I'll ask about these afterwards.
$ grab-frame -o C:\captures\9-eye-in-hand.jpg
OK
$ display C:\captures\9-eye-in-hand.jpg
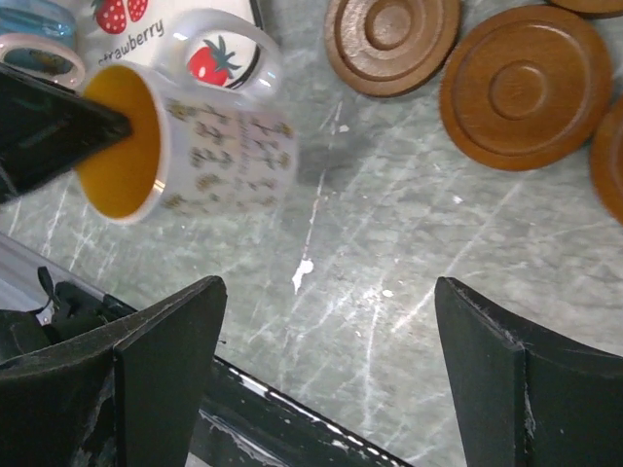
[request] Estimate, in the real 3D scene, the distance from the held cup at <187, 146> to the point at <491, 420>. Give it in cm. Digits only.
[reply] 18.8
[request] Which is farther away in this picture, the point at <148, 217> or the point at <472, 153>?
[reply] point at <472, 153>
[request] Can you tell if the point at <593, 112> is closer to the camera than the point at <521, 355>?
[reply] No.
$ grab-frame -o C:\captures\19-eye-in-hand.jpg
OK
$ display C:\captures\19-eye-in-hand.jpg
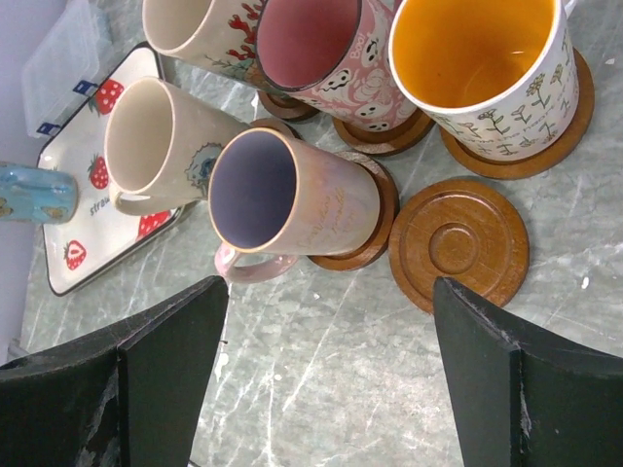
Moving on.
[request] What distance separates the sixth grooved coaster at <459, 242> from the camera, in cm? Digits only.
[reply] 32.2
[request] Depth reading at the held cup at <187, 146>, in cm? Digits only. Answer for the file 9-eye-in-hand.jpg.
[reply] 22.2
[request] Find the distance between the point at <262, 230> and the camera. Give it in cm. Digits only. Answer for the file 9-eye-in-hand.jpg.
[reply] 40.7
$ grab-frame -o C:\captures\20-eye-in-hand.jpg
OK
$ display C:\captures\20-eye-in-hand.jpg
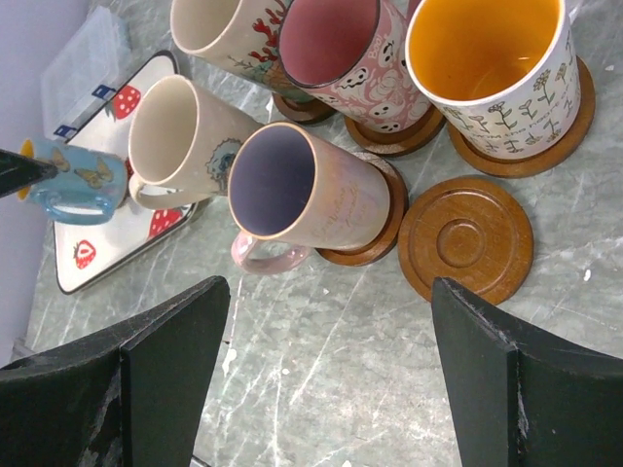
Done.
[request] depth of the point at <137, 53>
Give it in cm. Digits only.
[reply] 67.9
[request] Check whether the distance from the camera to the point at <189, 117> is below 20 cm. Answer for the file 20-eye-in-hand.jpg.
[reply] No.
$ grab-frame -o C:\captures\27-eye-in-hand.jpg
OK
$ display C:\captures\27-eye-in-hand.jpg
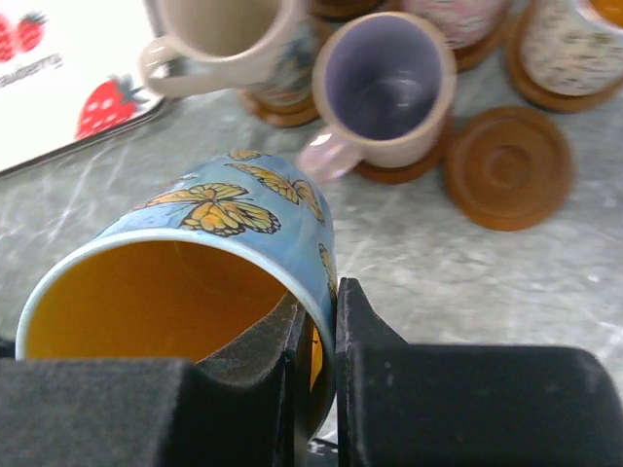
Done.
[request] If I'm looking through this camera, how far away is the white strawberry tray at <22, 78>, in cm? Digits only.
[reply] 47.8
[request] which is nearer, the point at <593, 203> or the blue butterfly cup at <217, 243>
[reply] blue butterfly cup at <217, 243>
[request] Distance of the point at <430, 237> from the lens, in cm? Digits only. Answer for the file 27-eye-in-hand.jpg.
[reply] 38.1
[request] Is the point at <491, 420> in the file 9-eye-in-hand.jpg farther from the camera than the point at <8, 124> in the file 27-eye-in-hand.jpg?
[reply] No.
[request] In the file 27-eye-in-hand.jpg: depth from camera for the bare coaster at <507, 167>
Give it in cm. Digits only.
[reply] 35.8
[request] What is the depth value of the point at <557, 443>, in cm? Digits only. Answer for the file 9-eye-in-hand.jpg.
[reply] 6.1
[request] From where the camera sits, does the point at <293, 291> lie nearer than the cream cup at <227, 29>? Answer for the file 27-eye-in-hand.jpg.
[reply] Yes.
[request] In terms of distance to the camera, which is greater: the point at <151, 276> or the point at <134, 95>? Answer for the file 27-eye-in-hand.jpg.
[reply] point at <134, 95>
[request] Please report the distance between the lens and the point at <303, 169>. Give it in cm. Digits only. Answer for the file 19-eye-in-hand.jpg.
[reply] 27.3
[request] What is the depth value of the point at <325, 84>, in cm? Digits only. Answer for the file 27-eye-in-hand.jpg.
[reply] 27.5
